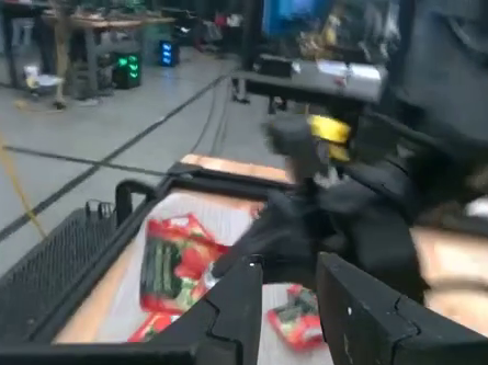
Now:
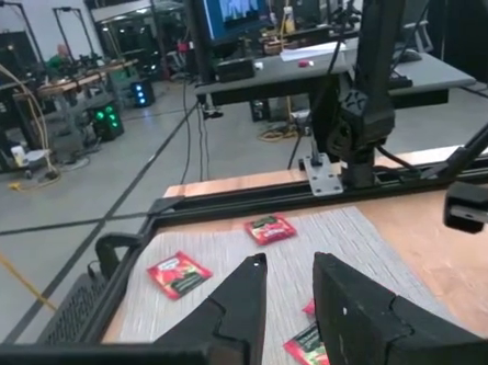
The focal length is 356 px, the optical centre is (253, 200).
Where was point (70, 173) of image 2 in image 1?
[77, 109]
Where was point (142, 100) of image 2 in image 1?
[166, 59]
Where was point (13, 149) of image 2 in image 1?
[27, 68]
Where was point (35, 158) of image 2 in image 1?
[47, 83]
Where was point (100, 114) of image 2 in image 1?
[122, 61]
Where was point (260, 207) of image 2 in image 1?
[267, 197]
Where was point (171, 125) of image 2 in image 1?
[188, 93]
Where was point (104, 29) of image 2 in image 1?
out of view
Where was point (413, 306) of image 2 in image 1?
on the gripper
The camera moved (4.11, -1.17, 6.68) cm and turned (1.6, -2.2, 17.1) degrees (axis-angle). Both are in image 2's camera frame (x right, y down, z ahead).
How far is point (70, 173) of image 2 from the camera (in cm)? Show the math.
Match in image 1: (77, 109)
Lens distortion: small
Without the rotation = (77, 109) rotated by (-1.6, 2.2, -17.1) degrees = (77, 173)
Disparity in x = 77 − 70 = 7 px, too small to triangulate
Depth by eye ≈ 372.4 cm
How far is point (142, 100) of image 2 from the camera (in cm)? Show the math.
Match in image 1: (166, 59)
Lens distortion: small
Without the rotation = (166, 59) rotated by (-1.6, 2.2, -17.1) degrees = (146, 101)
Disparity in x = 146 − 142 = 4 px, too small to triangulate
Depth by eye ≈ 530.0 cm
